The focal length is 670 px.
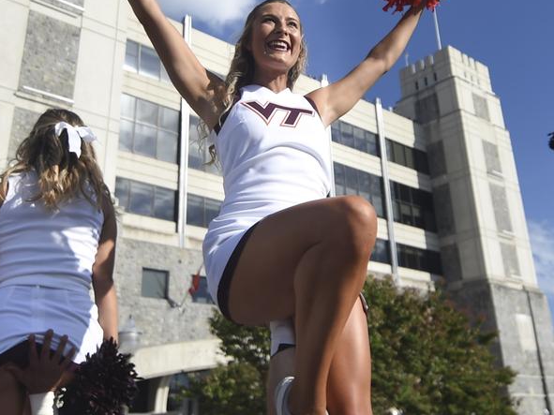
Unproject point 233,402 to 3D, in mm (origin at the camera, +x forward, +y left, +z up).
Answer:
(20347, 1280, -5667)

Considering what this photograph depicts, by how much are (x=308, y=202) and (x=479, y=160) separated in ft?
132

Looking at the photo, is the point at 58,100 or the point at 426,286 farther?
the point at 426,286

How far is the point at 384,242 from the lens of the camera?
1440 inches

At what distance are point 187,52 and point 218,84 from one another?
0.77 feet

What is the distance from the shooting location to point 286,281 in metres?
2.23

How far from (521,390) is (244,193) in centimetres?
3683

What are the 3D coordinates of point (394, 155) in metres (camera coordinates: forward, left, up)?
(40.14, -7.01, 3.15)

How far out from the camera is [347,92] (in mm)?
3257

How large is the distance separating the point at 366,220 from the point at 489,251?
38.2 meters

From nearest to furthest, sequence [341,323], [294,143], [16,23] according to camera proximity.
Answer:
[341,323] → [294,143] → [16,23]

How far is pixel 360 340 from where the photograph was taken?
94.1 inches

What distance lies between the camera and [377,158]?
38.9 metres

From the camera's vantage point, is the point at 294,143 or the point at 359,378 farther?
the point at 294,143

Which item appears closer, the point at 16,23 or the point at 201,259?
the point at 16,23

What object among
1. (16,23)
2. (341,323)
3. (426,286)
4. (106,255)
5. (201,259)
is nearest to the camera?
(341,323)

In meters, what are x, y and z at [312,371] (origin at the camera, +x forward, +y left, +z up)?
(2.05, -0.10, -0.48)

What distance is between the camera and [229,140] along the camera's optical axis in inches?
111

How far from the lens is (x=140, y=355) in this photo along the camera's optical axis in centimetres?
2429

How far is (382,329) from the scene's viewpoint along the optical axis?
21.4 metres

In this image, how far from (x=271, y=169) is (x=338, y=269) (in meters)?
0.70

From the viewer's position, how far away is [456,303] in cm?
3782

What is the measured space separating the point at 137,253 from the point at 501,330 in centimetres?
2062
